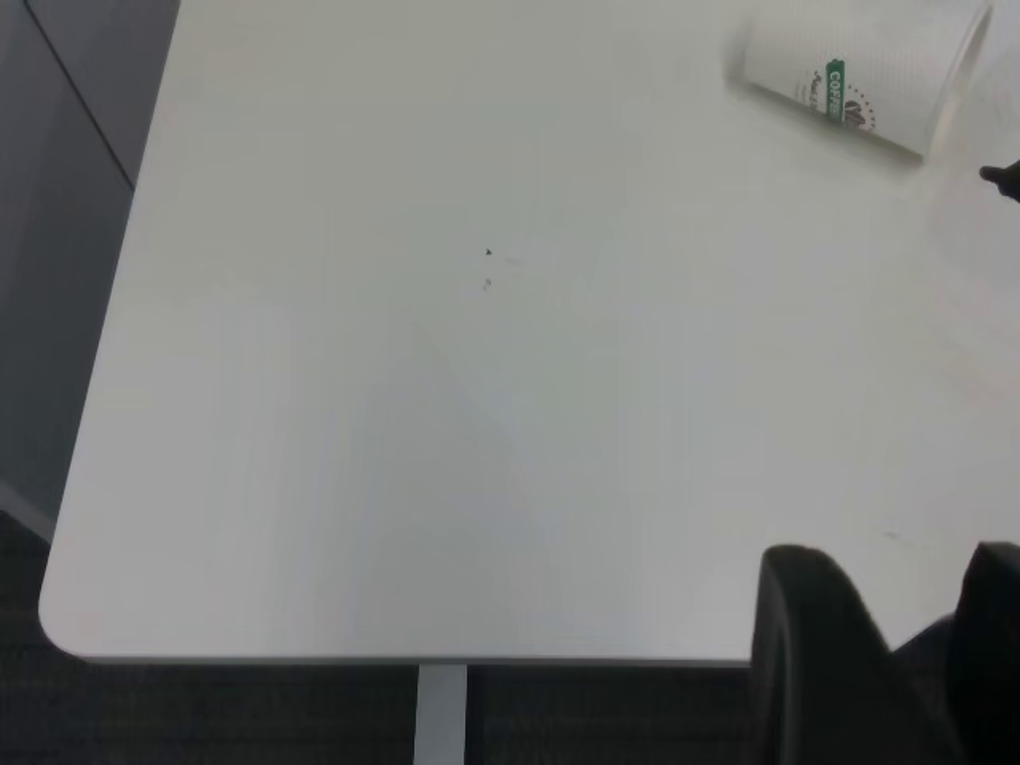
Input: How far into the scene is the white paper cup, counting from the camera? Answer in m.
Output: Around 0.557 meters.
